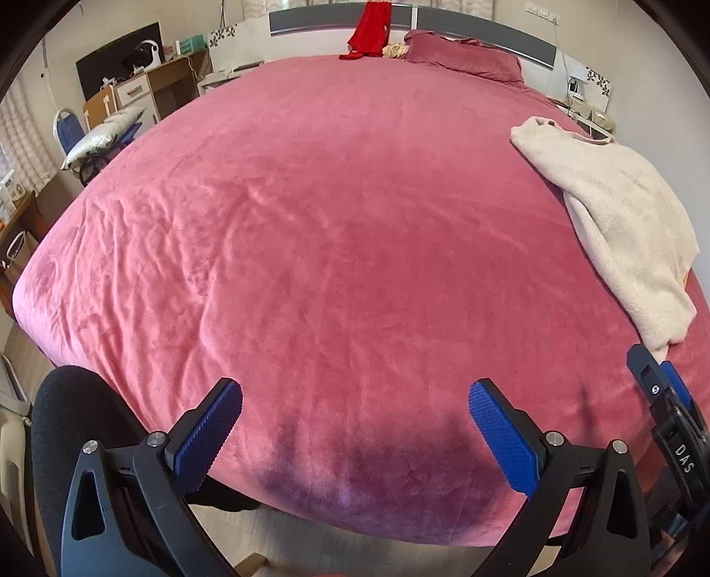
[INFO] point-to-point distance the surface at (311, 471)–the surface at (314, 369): 2.8 inches
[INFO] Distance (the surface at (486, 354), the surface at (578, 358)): 4.0 inches
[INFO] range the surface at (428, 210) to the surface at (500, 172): 6.8 inches
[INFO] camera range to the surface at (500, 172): 12.9 inches
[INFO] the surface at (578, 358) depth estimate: 7.1 inches
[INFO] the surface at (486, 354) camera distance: 7.4 inches
